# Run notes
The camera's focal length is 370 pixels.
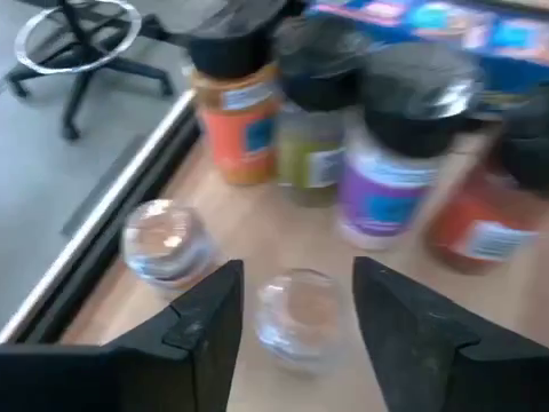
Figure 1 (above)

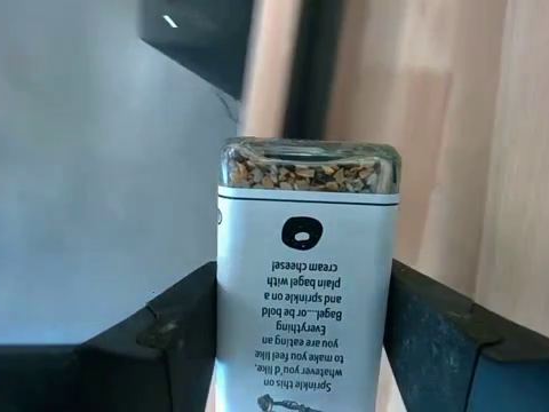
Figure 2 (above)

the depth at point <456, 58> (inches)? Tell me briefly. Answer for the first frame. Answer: 5.7 in or so.
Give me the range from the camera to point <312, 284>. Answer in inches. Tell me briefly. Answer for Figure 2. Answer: Approximately 3.3 in.
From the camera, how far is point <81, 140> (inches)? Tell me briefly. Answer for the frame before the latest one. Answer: 53.7 in, roughly.
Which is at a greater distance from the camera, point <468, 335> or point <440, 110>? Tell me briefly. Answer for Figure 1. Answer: Point <440, 110> is farther.
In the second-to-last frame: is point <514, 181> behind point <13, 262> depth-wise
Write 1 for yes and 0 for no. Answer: 0
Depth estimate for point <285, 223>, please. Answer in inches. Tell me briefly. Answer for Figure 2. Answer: Roughly 3.2 in.
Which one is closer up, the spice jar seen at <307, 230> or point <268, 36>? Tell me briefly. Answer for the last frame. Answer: The spice jar seen at <307, 230>, by the look of it.
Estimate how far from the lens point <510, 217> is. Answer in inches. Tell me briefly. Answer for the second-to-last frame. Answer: Around 6.4 in.
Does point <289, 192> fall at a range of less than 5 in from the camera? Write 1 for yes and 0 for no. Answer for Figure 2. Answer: 1
